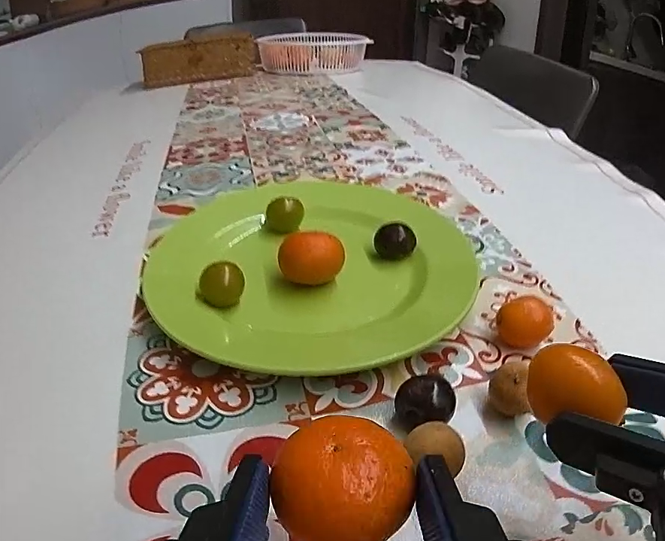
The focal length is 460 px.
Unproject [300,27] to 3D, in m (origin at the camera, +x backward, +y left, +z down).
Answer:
(-1.252, 0.095, -0.736)

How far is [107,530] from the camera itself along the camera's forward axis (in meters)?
0.16

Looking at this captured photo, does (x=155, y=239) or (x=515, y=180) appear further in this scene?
(x=515, y=180)

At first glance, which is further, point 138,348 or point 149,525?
point 138,348

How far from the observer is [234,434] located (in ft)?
0.69

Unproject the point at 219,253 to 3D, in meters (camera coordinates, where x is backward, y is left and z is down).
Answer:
(-0.329, 0.082, -0.013)

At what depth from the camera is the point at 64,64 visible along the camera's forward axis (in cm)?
161.0

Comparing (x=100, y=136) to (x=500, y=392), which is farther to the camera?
(x=100, y=136)

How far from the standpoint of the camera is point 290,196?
15.06 inches

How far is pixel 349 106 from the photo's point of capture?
719mm

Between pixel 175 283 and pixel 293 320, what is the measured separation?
82 millimetres

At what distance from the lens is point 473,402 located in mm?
226

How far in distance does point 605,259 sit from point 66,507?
428 millimetres

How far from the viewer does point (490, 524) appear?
0.275 ft

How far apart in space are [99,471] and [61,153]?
59.3 centimetres

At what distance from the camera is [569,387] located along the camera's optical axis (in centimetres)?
13.3

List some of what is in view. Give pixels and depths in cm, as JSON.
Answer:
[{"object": "dark fruit", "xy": [394, 241], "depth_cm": 31.6}, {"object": "green plate", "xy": [348, 335], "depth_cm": 24.8}, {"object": "wicker box", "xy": [195, 58], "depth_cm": 93.1}, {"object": "white basket", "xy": [314, 50], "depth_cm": 95.6}, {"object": "dark plum", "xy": [424, 402], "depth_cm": 20.2}]

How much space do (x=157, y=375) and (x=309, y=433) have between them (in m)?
0.15
